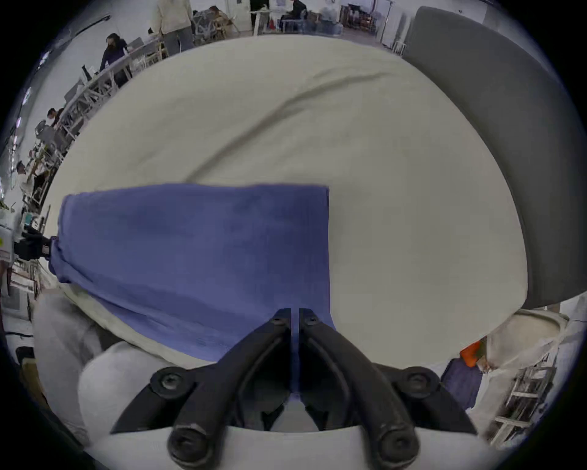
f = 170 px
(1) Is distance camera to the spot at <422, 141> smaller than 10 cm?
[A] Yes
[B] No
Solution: [B]
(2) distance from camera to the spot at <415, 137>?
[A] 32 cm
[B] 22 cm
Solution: [B]
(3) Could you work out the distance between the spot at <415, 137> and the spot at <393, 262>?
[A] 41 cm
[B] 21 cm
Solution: [B]
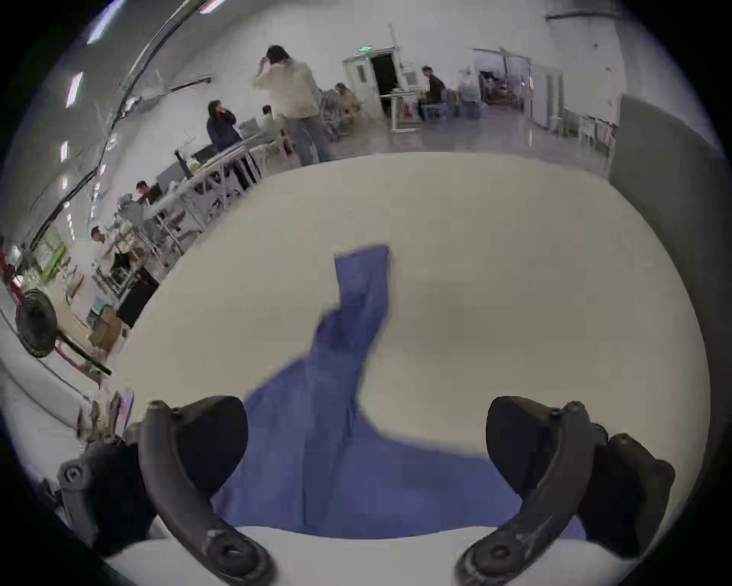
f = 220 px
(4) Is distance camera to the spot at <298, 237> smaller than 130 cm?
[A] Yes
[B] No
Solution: [A]
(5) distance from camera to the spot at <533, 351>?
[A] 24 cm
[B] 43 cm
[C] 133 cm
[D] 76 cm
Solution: [A]
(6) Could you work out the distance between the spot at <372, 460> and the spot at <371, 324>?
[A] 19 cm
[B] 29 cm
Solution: [A]
